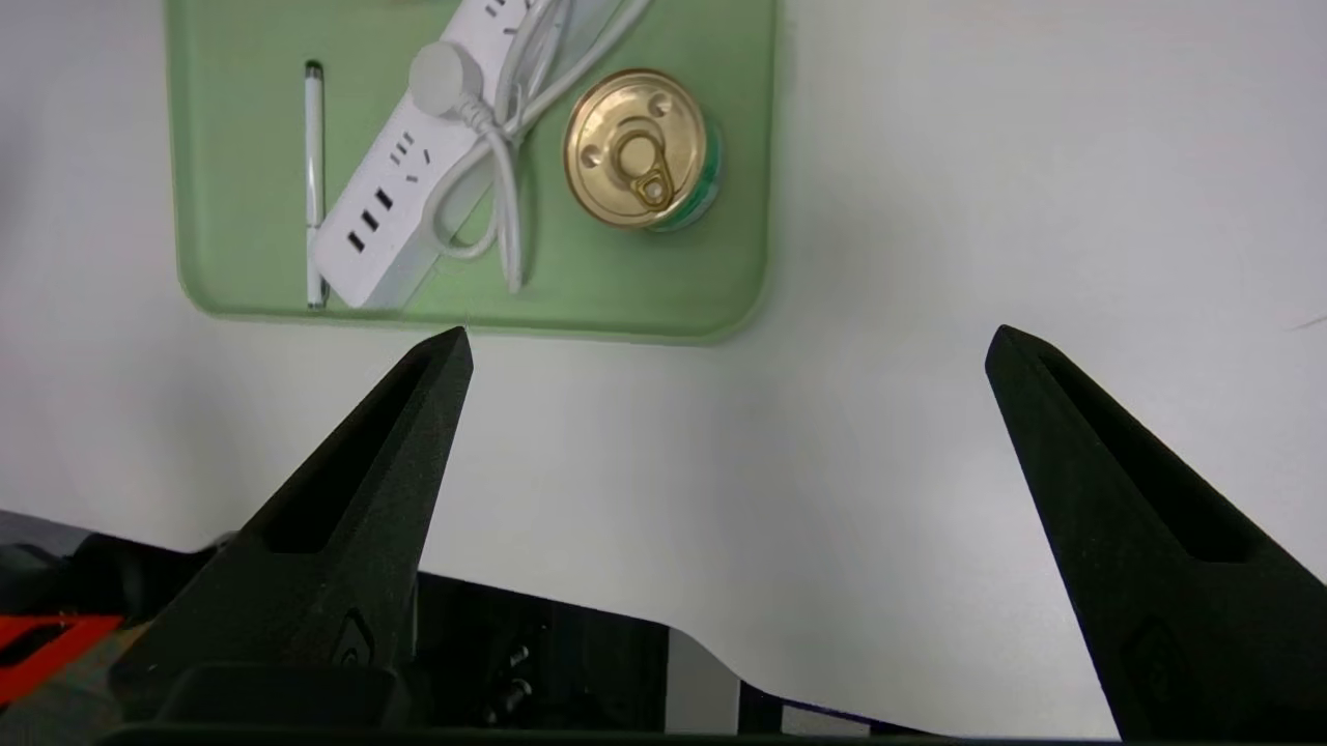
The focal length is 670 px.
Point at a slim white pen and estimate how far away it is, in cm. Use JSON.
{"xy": [315, 283], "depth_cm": 39.0}
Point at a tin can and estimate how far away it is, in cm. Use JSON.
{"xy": [643, 146], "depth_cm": 27.9}
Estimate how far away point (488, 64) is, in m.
0.305
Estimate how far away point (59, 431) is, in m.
0.505
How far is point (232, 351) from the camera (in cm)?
43.1
